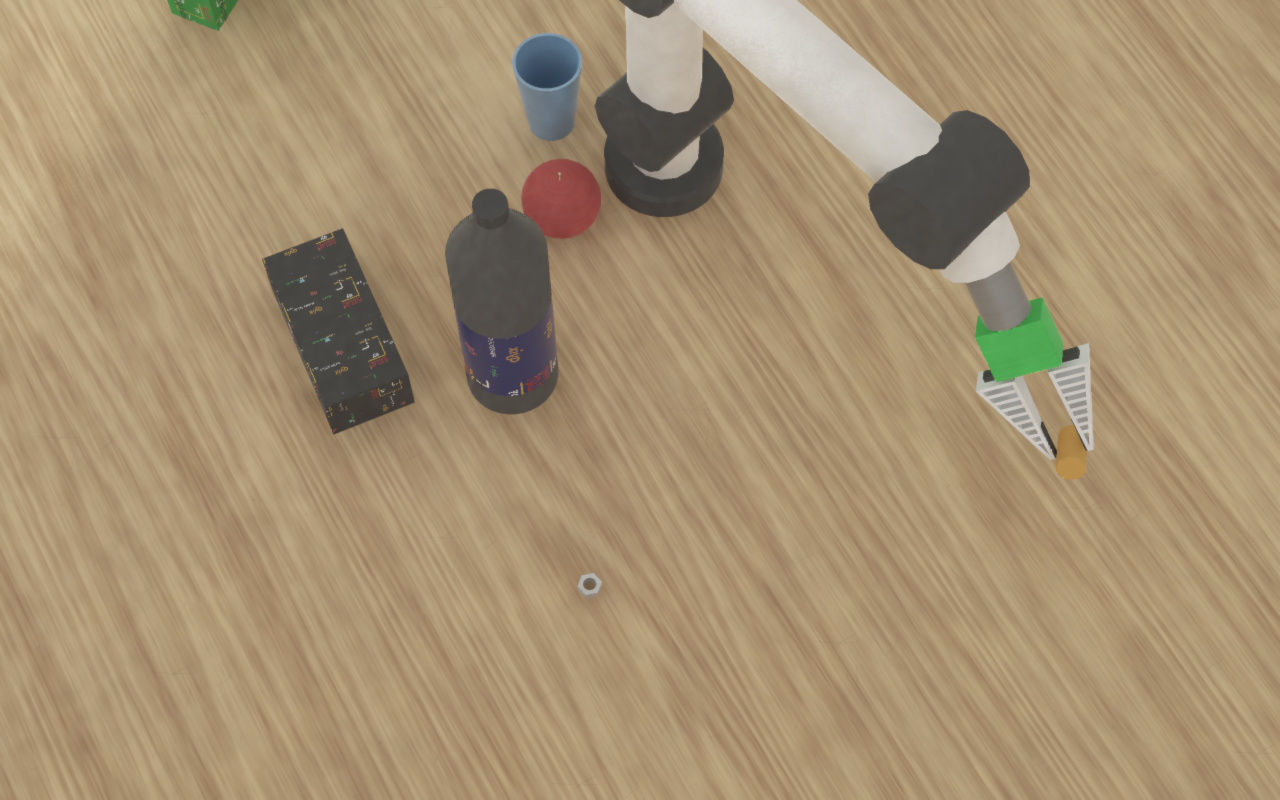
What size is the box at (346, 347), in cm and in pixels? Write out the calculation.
Real size ≈ 18.3 cm
Opposite edges: (302, 243), (376, 417)
Size in the image = √((376 − 302)² + (417 − 243)²) = 189 px
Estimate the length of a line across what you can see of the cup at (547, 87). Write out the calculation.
Real size ≈ 10.9 cm
Opposite edges: (547, 33), (547, 140)
Size in the image = 140 − 33 = 107 px
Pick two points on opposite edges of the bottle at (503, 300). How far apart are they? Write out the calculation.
Real size ≈ 8.6 cm
Opposite edges: (454, 309), (551, 292)
Size in the image = √((551 − 454)² + (309 − 292)²) = 98 px
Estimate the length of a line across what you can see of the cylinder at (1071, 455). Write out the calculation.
Real size ≈ 5.0 cm
Opposite edges: (1071, 425), (1071, 479)
Size in the image = 479 − 425 = 54 px
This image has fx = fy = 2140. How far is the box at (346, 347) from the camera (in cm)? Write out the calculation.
Depth = focal length × real size ÷ size in the image = 2140 × 18.3 ÷ 189 = 207.2 cm
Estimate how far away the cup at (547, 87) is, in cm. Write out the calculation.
Depth = focal length × real size ÷ size in the image = 2140 × 10.9 ÷ 107 = 218.0 cm
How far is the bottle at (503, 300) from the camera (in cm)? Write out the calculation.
Depth = focal length × real size ÷ size in the image = 2140 × 8.6 ÷ 98 = 187.8 cm
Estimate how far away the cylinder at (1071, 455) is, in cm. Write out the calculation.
Depth = focal length × real size ÷ size in the image = 2140 × 5.0 ÷ 54 = 198.1 cm
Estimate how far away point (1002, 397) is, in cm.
187.3
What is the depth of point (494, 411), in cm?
202.9
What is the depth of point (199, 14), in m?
2.21
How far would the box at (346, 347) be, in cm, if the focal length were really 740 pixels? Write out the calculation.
Depth = focal length × real size ÷ size in the image = 740 × 18.3 ÷ 189 = 71.7 cm
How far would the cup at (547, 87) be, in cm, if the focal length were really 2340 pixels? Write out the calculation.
Depth = focal length × real size ÷ size in the image = 2340 × 10.9 ÷ 107 = 238.4 cm
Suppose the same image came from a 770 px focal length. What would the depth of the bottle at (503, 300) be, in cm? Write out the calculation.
Depth = focal length × real size ÷ size in the image = 770 × 8.6 ÷ 98 = 67.6 cm
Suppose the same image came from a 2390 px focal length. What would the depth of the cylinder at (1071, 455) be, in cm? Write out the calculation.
Depth = focal length × real size ÷ size in the image = 2390 × 5.0 ÷ 54 = 221.3 cm
